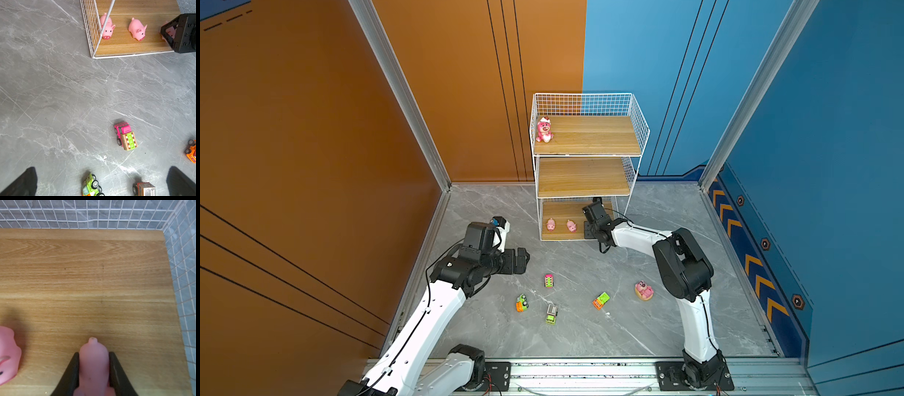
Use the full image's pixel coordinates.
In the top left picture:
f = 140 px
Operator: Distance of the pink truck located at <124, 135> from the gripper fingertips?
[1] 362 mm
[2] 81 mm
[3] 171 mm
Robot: 3
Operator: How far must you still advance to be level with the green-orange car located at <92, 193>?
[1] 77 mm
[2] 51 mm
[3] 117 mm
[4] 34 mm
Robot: 1
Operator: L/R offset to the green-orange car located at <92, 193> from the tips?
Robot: left: 16 mm
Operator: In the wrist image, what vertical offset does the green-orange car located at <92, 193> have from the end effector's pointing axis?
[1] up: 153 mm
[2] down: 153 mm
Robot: 2
